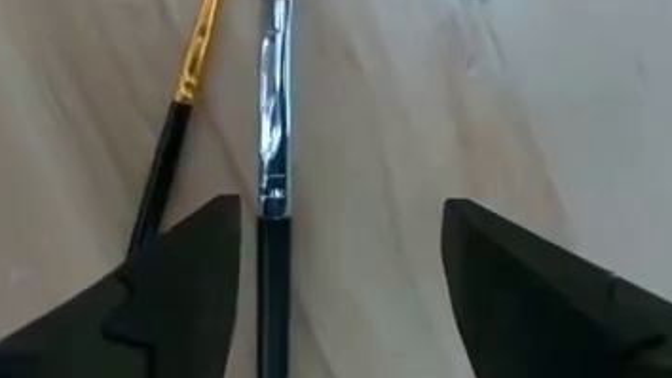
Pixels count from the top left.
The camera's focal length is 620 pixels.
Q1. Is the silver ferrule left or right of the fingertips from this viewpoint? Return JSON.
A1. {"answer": "left"}

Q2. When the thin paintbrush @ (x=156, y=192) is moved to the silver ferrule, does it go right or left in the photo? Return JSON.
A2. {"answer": "right"}

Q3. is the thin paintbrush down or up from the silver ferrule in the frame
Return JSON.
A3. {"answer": "down"}

